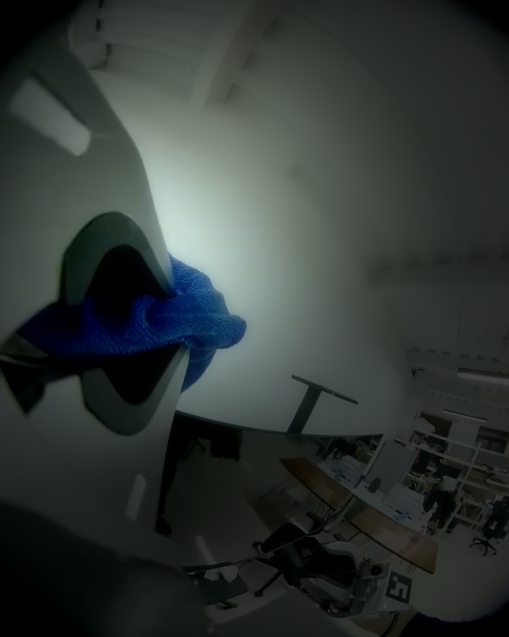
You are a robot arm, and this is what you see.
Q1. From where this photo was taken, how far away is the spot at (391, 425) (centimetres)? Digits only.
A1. 174.9

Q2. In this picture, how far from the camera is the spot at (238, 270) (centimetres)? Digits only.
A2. 73.1

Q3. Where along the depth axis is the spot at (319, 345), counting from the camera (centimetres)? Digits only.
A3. 95.6

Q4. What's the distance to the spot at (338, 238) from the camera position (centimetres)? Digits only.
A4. 97.5

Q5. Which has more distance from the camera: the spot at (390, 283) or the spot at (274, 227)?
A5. spot at (390, 283)

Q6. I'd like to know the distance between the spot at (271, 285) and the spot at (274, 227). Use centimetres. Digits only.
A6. 31.1

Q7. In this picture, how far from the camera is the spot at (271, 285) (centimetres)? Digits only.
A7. 80.2

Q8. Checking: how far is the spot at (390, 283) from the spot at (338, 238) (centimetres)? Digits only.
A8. 57.7

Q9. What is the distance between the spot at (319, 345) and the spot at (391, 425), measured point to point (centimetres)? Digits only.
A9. 241.4

